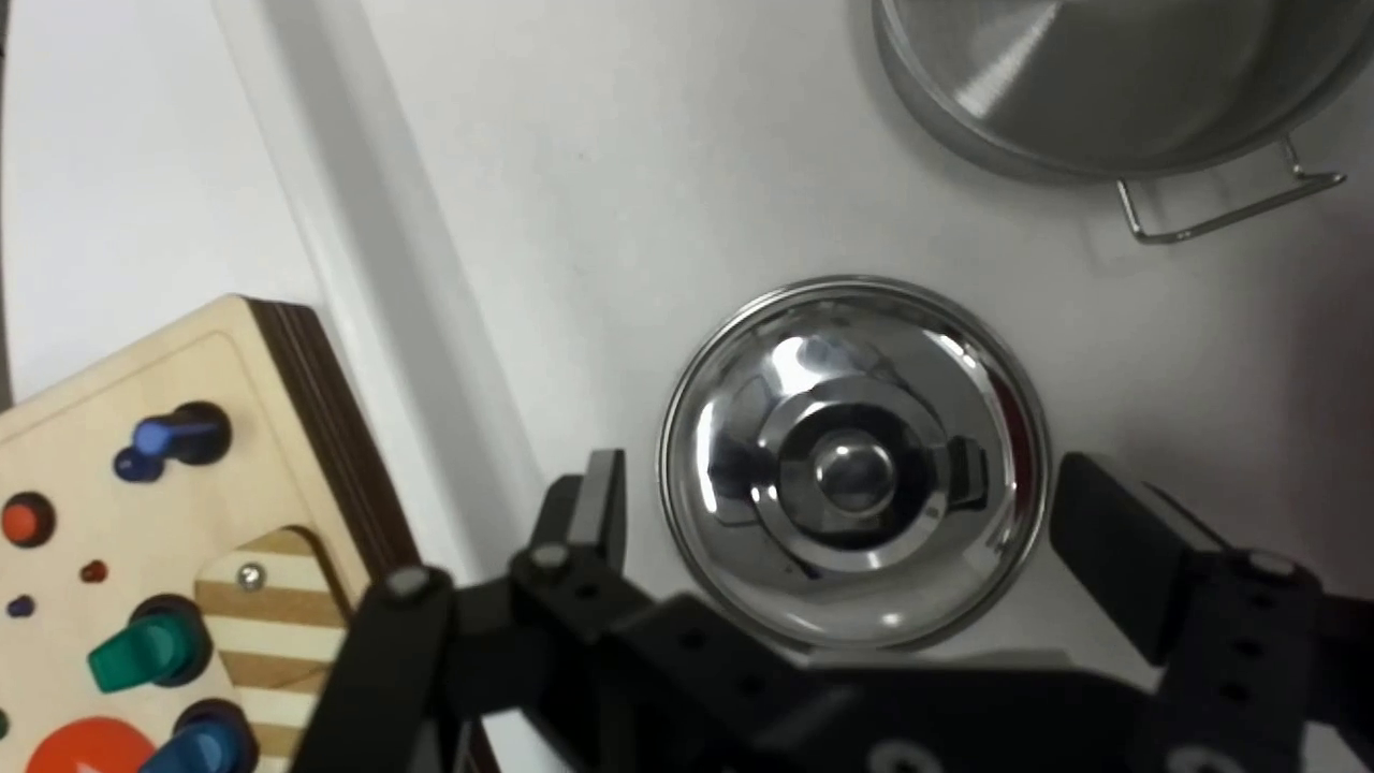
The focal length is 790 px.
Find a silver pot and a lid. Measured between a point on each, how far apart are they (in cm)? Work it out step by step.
Silver pot: at (1090, 89), depth ≈ 18.3 cm
Lid: at (856, 443), depth ≈ 19.0 cm
Gap in the image plane ≈ 9.8 cm
Depth gap = 19.0 - 18.3 = 0.7 cm
Distance = sqrt(gap in the image plane^2 + depth gap^2) = sqrt(9.8^2 + 0.7^2) = 9.8 cm
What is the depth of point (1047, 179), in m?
0.177
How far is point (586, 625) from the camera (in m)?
0.100
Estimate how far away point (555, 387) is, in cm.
20.5
